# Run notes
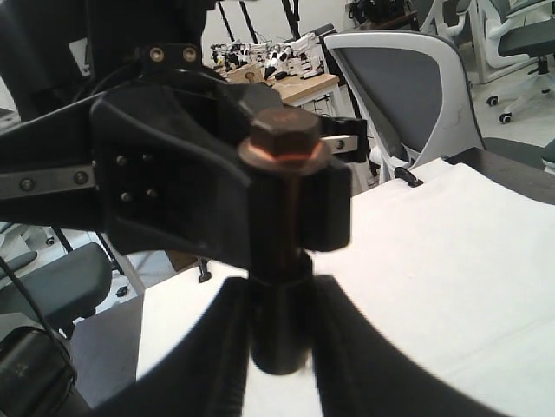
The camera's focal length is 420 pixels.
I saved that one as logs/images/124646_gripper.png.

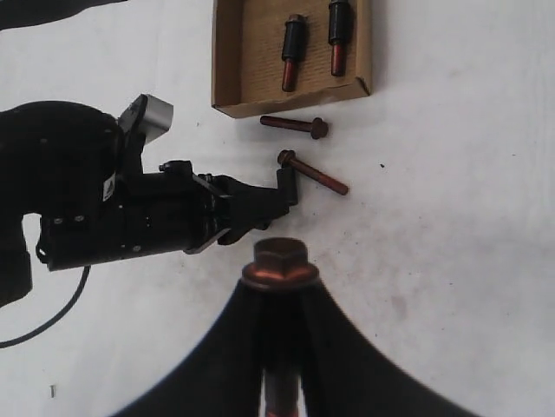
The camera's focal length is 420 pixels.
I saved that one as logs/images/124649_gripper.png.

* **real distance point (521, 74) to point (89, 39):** 53 centimetres
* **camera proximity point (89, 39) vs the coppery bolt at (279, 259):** The coppery bolt at (279, 259)
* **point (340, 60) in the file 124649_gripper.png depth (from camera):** 39 centimetres
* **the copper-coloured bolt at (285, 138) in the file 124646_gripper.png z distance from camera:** 9 centimetres
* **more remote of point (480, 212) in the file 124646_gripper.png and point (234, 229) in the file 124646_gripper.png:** Point (480, 212) in the file 124646_gripper.png
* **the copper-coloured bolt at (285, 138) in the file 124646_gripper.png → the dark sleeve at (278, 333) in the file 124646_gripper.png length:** 5 centimetres
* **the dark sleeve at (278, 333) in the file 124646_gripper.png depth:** 11 centimetres
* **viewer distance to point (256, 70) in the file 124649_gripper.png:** 44 centimetres
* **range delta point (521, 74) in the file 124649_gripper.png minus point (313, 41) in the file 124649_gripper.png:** -9 centimetres
